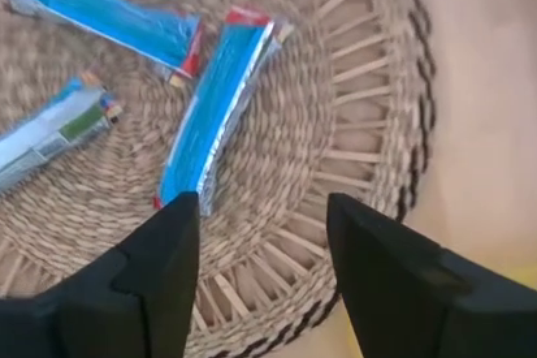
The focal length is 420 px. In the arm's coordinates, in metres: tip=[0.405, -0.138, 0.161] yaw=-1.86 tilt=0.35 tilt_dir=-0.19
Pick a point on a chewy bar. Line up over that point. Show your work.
Chewy bar: at (79, 113)
Where the gripper would land: (245, 176)
Error right in the image ≈ -0.098 m
Error up in the image ≈ 0.038 m
Image right, in the arm's axes = (cos(yaw), sin(yaw)) = (cos(-1.86), sin(-1.86)) = (-0.285, -0.958)
Image up, in the arm's axes = (-sin(yaw), cos(yaw)) = (0.958, -0.285)
Move = error right * image right + error up * image up = -0.098 * (-0.285, -0.958) + 0.038 * (0.958, -0.285) = (0.064, 0.083) m
Target = tip + move = (0.405, -0.138) + (0.064, 0.083) = (0.469, -0.055) m
Distance to move = sqrt(0.064^2 + 0.083^2) = 0.105 m
Lined up before moving (within 0.02 m)? 0.105 >= 0.02, so no
